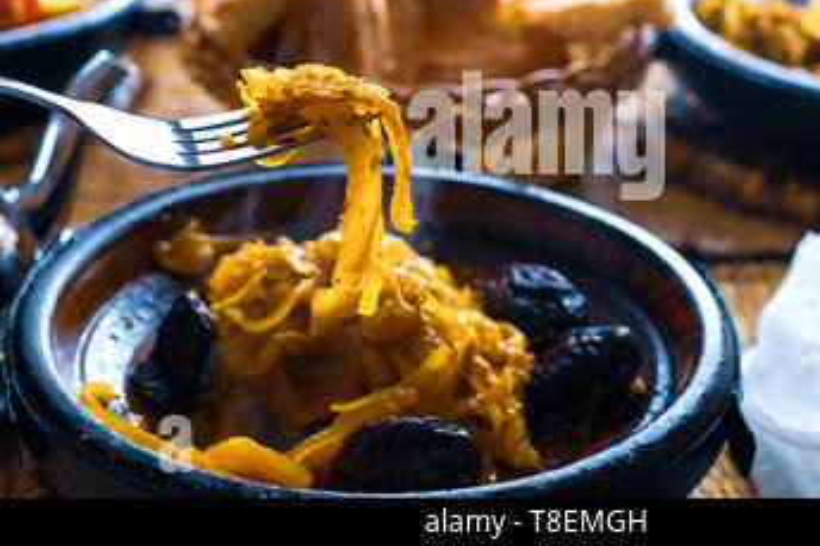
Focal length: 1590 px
Where along the depth axis is the dried prune at (408, 456), counting from the camera?
(a) 78.7 centimetres
(b) 42.7 centimetres
(c) 145.1 centimetres

(b)

More than 97 centimetres between the camera and point (697, 435)?
(a) Yes
(b) No

(b)

How far is the dried prune at (408, 456) located from point (592, 313)?
(a) 10.5 centimetres
(b) 5.1 centimetres
(c) 21.7 centimetres

(a)

